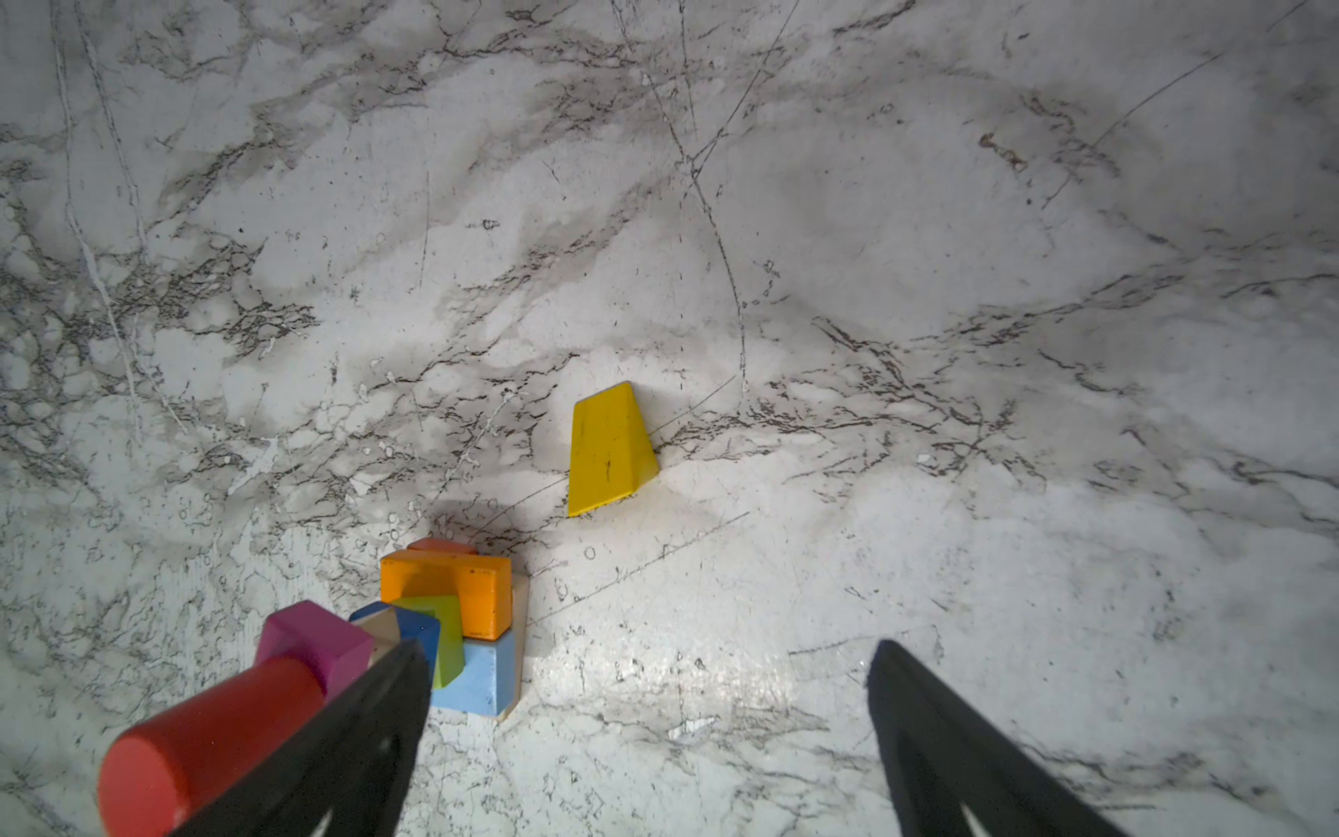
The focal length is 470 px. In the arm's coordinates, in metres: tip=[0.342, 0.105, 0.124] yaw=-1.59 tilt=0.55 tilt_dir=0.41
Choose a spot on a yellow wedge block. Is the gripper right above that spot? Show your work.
Yellow wedge block: pixel (616, 466)
Spot straight below the gripper: (709, 534)
Gap right in the picture ~ -0.032 m
Gap up in the picture ~ 0.029 m
Picture right, in the arm's axes = (cos(yaw), sin(yaw)) = (cos(-1.59), sin(-1.59)) = (-0.019, -1.000)
Picture up, in the arm's axes = (-sin(yaw), cos(yaw)) = (1.000, -0.019)
Move = gap right * picture right + gap up * picture up = -0.032 * (-0.019, -1.000) + 0.029 * (1.000, -0.019) = (0.030, 0.031) m
New position = tip + move = (0.342, 0.105) + (0.030, 0.031) = (0.372, 0.136) m
Distance to move = sqrt(0.030**2 + 0.031**2) = 0.043 m
Lined up (within 0.02 m)? 0.043 >= 0.02, so no
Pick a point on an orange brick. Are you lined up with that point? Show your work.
Orange brick: pixel (415, 570)
Spot straight below the gripper: (709, 534)
Gap right in the picture ~ -0.126 m
Gap up in the picture ~ -0.015 m
Picture right, in the arm's axes = (cos(yaw), sin(yaw)) = (cos(-1.59), sin(-1.59)) = (-0.019, -1.000)
Picture up, in the arm's axes = (-sin(yaw), cos(yaw)) = (1.000, -0.019)
Move = gap right * picture right + gap up * picture up = -0.126 * (-0.019, -1.000) + (-0.015) * (1.000, -0.019) = (-0.013, 0.126) m
New position = tip + move = (0.342, 0.105) + (-0.013, 0.126) = (0.329, 0.231) m
Distance to move = sqrt((-0.013)**2 + 0.126**2) = 0.127 m
Lined up (within 0.02 m)? 0.127 >= 0.02, so no
